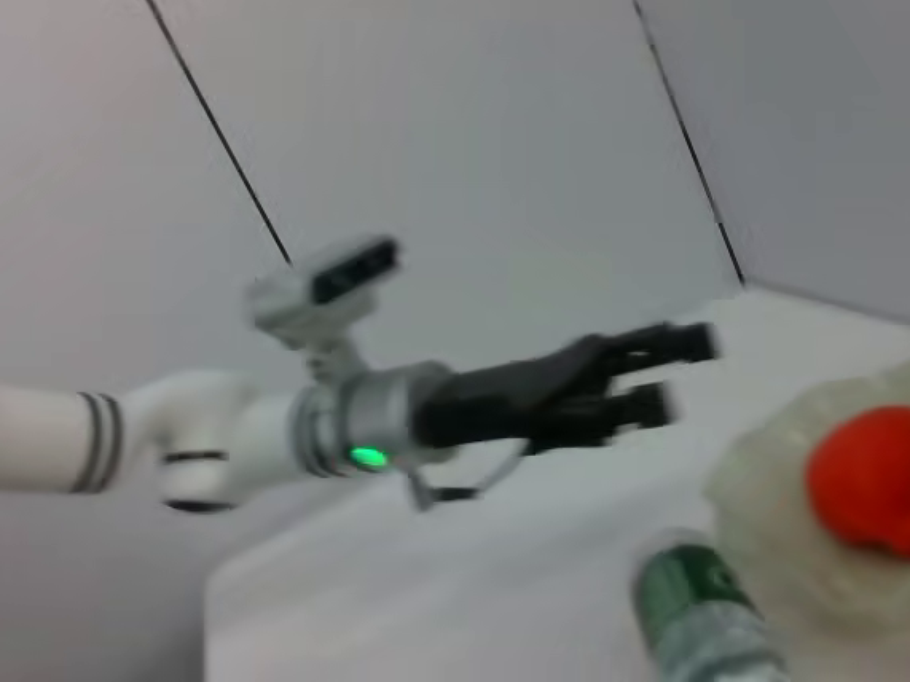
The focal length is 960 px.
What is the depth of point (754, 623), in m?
0.446
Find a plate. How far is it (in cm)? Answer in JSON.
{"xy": [781, 467], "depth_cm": 58.5}
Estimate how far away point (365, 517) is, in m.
0.876
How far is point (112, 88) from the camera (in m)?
0.771
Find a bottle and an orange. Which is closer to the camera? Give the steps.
Bottle: pixel (702, 625), depth ≈ 44.4 cm
Orange: pixel (888, 478), depth ≈ 51.0 cm
Depths: 44.4 < 51.0
Closer to the camera: bottle
